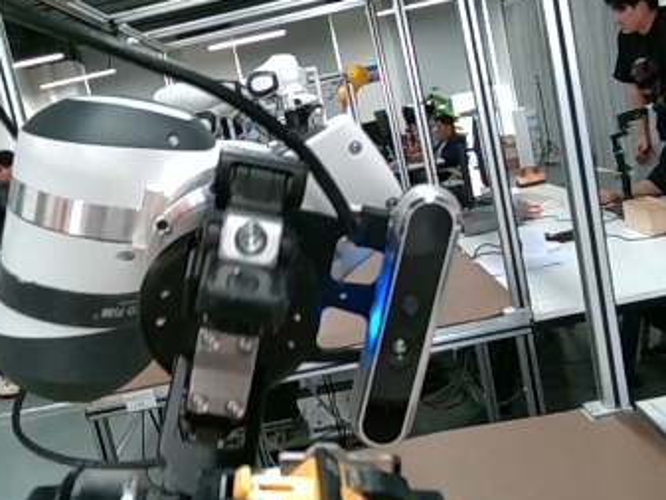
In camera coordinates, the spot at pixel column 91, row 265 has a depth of 0.328 m.
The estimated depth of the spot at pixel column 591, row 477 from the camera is 1.122 m.
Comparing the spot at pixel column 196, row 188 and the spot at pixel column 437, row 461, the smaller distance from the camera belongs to the spot at pixel column 196, row 188.
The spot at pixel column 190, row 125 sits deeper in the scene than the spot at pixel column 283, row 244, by 0.064 m.
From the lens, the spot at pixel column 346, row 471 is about 0.152 m away.
